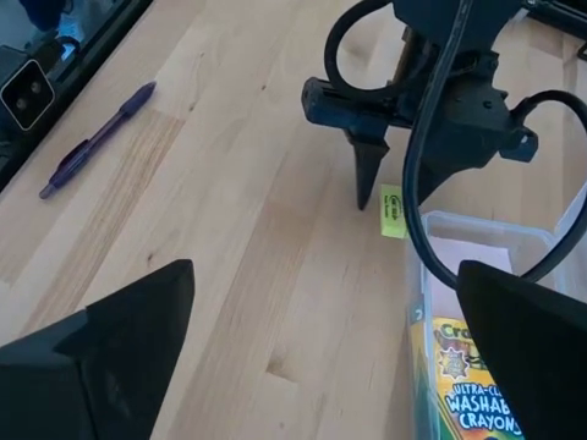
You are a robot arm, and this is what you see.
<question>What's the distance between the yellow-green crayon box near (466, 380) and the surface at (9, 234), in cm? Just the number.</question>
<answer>34.2</answer>
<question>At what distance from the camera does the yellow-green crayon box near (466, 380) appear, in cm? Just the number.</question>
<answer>27.4</answer>
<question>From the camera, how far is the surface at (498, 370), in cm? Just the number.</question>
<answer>9.0</answer>
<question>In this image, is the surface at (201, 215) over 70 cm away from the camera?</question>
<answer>No.</answer>
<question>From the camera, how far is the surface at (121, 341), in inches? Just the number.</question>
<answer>3.0</answer>
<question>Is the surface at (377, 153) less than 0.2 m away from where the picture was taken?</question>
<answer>No.</answer>
